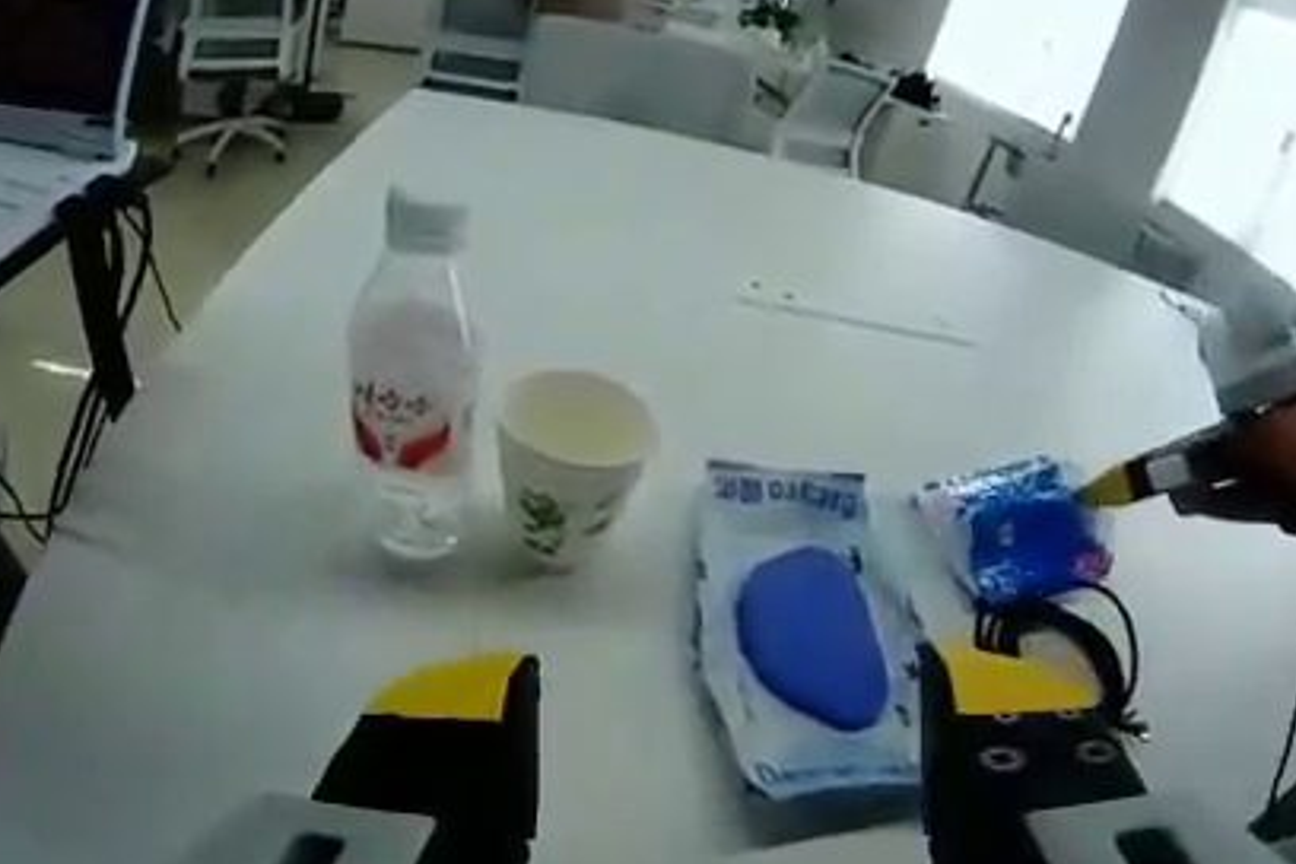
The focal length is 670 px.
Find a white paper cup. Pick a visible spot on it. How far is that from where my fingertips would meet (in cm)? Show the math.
Where the fingertips would meet: pixel (718, 627), depth ≈ 12.4 cm
White paper cup: pixel (573, 427), depth ≈ 31.0 cm
Forward = object depth − fingertip depth = 31.0 − 12.4 = 18.6 cm
Right of the fingertips ≈ -7.2 cm
Down from the fingertips ≈ -2.3 cm
Straight-line distance = √(forward² + right² + down²) = √(18.6² + (-7.2)² + (-2.3)²) = 20.1 cm
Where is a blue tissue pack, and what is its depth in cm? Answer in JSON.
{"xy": [808, 640], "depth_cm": 31.1}
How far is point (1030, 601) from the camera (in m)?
0.374
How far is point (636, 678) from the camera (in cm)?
27.9
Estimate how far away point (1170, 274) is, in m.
2.341
